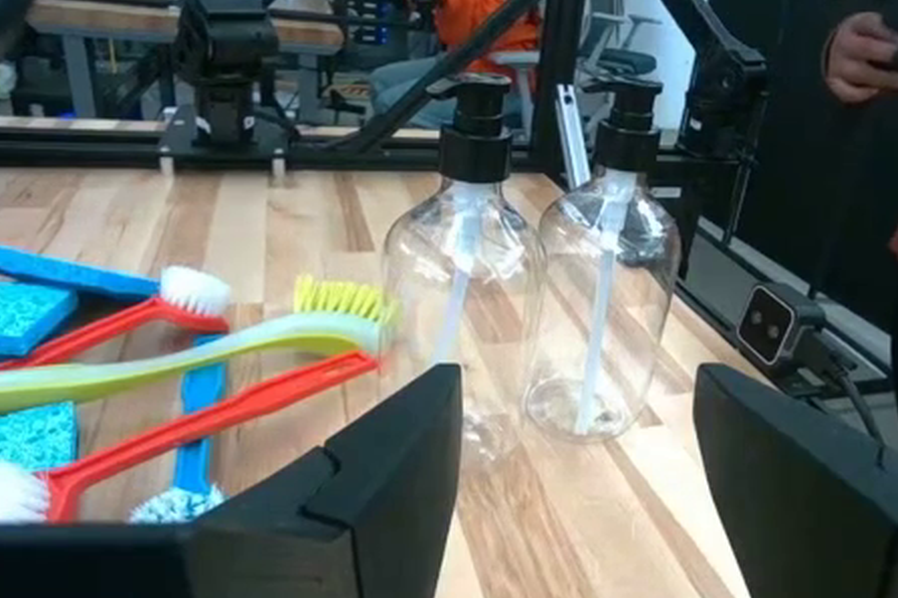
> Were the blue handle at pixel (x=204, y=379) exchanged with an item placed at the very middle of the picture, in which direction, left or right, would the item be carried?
left
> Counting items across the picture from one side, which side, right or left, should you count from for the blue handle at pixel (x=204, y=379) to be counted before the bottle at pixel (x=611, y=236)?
left
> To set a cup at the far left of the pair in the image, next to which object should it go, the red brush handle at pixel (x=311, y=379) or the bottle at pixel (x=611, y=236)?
the red brush handle
